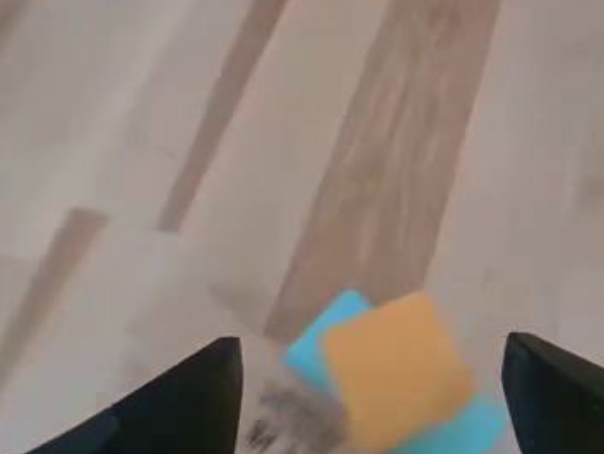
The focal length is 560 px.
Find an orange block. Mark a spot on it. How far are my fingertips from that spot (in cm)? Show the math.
Where the fingertips would meet: at (373, 360), depth ≈ 10.9 cm
Orange block: at (401, 372), depth ≈ 13.2 cm
Ahead = object depth - fingertip depth = 13.2 - 10.9 = 2.3 cm
Right of the fingertips ≈ 0.9 cm
Down from the fingertips ≈ 0.7 cm
Straight-line distance = √(ahead² + right² + down²) = √(2.3² + 0.9² + 0.7²) = 2.6 cm
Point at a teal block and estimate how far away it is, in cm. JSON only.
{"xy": [305, 358], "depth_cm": 16.7}
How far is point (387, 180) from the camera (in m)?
0.208
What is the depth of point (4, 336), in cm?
19.3
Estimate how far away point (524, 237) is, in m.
0.195
